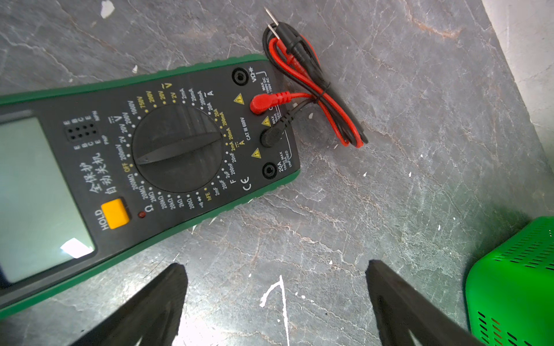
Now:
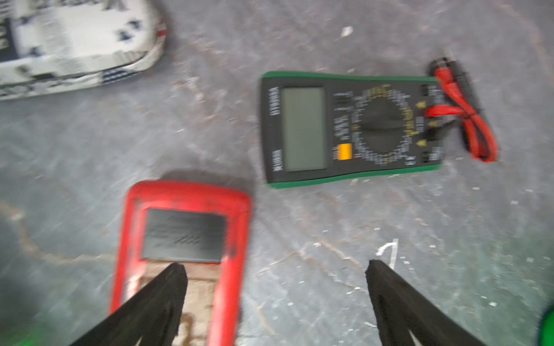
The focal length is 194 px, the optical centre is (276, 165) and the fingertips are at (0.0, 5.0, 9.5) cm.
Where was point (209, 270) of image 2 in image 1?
out of view
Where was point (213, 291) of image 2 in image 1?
out of view
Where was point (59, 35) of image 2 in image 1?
out of view
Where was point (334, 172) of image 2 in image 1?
[114, 248]
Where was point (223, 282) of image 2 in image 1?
out of view
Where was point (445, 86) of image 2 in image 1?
[279, 63]
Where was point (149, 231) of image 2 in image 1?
out of view
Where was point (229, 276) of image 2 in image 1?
out of view
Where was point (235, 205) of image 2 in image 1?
out of view
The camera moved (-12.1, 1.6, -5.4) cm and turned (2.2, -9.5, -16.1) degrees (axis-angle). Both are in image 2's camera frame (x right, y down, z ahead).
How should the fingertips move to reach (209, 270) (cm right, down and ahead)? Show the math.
Match in image 1: out of view, so can't triangulate
Estimated depth ≈ 13.9 cm
Right of the camera ≈ -4.9 cm
Down from the camera ≈ 7.1 cm
From the fingertips = (right, down, depth) - fingertips = (-4.9, 7.1, 13.9) - (0.0, 5.0, 9.5) = (-4.9, 2.1, 4.4) cm
Between the fingers? no
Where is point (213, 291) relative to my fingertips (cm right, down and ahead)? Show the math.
Match in image 1: out of view, so can't triangulate
Estimated depth ≈ 14.0 cm
Right of the camera ≈ -4.5 cm
Down from the camera ≈ 8.5 cm
From the fingertips = (right, down, depth) - fingertips = (-4.5, 8.5, 14.0) - (0.0, 5.0, 9.5) = (-4.5, 3.5, 4.5) cm
Between the fingers? no
